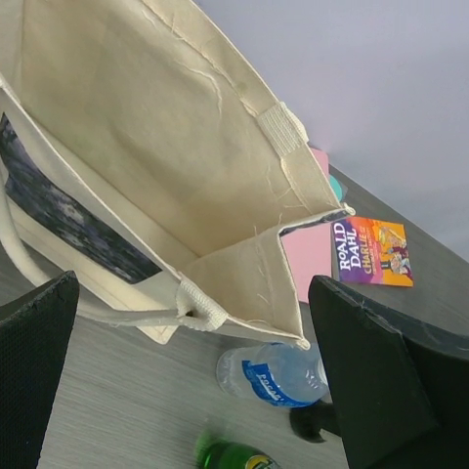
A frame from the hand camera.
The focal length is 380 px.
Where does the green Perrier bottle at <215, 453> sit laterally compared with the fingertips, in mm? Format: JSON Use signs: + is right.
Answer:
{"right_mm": 15}
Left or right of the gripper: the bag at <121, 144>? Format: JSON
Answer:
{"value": "left"}
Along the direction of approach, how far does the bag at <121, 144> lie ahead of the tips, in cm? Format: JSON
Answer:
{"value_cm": 30.6}
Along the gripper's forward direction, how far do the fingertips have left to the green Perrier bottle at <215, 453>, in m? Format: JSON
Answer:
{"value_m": 0.011}
